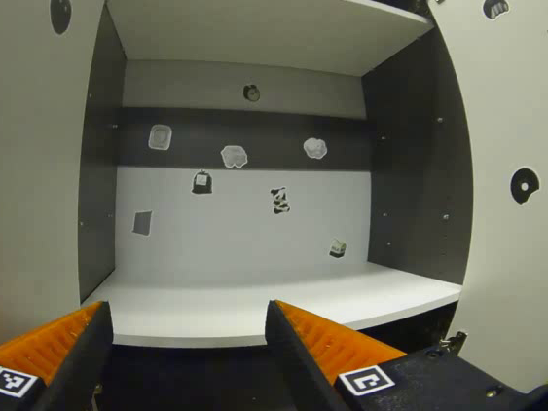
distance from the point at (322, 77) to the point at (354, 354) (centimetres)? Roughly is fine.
About 62 centimetres.
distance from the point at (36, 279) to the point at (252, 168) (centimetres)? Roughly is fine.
About 44 centimetres.
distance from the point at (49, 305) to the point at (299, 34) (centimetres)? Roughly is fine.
About 54 centimetres.
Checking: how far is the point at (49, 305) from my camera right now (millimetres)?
About 171 millimetres.
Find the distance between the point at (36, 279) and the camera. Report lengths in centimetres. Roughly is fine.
About 15 centimetres.
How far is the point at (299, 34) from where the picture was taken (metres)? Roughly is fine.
About 0.45 metres.
